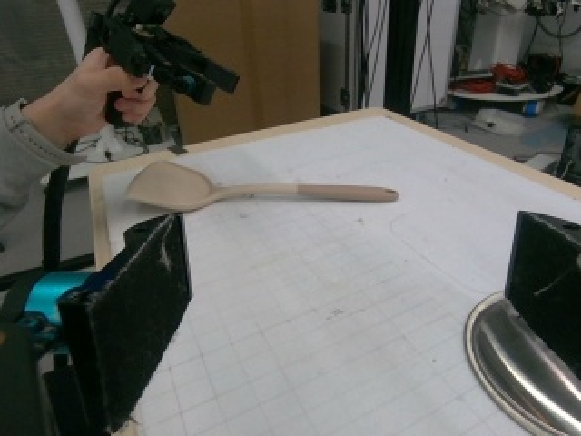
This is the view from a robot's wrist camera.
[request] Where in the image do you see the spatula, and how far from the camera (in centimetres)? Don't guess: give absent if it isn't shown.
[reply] (256, 191), 49.6 centimeters
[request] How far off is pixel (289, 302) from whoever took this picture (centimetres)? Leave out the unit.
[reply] 33.9
